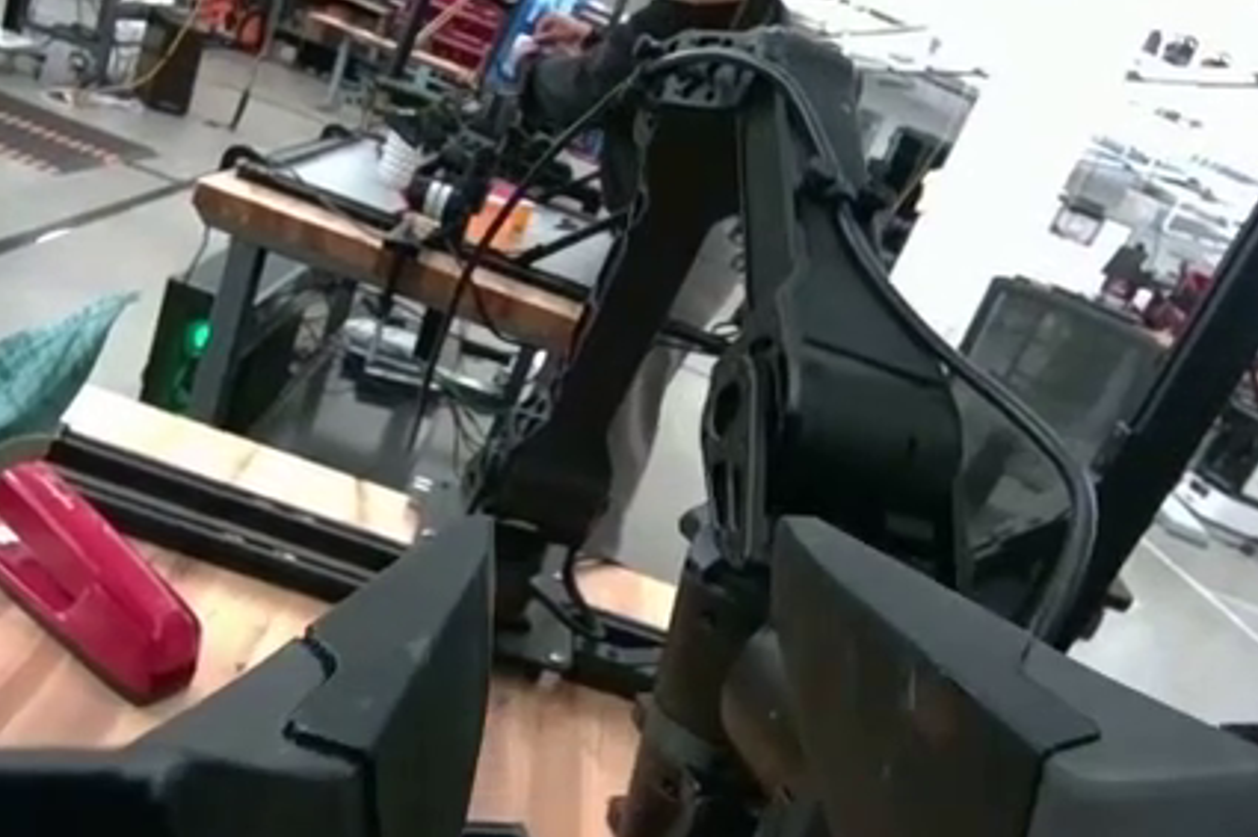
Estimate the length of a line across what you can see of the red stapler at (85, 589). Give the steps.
Actual span: about 6.2 cm
Opposite edges: (47, 628), (129, 546)
Span in pixels = sqrt((129 - 47)^2 + (628 - 546)^2) = 116 px
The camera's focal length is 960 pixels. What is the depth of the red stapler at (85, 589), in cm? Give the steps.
Depth = focal length * actual span / span in pixels = 960 * 6.2 / 116 = 51.3 cm
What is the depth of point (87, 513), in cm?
54.8
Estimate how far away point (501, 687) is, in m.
0.635
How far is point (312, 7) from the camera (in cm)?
504.3
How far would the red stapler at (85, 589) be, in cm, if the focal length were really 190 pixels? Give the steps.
Depth = focal length * actual span / span in pixels = 190 * 6.2 / 116 = 10.2 cm
